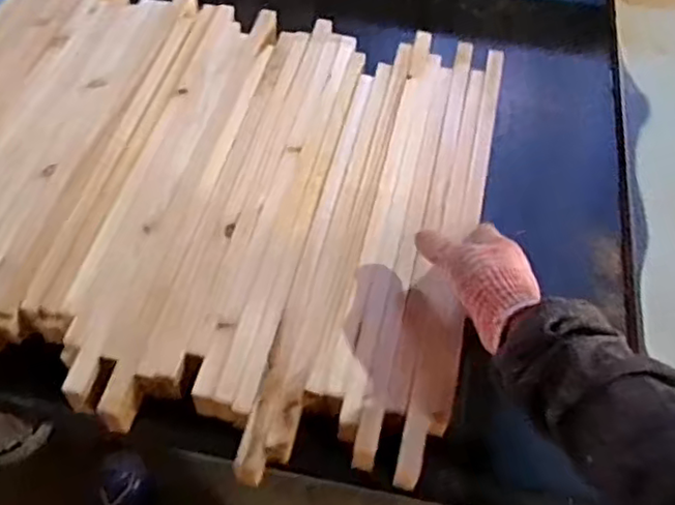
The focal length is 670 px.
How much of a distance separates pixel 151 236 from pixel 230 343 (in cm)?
14.4

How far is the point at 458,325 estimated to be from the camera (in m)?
0.619

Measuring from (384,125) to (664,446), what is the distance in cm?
45.8

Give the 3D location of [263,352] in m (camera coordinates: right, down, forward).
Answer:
(-0.066, 0.089, 0.597)

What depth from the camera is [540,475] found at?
0.606 m

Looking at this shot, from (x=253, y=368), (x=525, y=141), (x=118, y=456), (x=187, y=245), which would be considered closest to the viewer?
(x=253, y=368)

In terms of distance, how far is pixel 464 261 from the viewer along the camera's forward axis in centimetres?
56.8

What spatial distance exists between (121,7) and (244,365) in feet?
1.721

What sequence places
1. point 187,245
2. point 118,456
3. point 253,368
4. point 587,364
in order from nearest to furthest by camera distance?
point 587,364
point 253,368
point 187,245
point 118,456

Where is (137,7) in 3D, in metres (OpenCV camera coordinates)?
(-0.254, -0.311, 0.853)

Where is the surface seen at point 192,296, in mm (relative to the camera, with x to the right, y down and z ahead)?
(-136, 41, 627)

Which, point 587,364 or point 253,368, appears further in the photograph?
point 253,368

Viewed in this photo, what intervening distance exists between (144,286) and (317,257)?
0.544 feet

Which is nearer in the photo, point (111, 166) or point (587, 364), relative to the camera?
point (587, 364)

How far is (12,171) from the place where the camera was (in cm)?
70.6

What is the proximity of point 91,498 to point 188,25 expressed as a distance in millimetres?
978

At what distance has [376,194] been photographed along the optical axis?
2.302 feet

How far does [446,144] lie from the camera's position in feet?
2.445

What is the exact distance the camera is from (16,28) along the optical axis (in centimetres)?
82.2

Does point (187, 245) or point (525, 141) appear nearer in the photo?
point (187, 245)

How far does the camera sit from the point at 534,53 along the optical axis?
931mm

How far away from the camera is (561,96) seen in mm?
897

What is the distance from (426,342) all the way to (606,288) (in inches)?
9.03
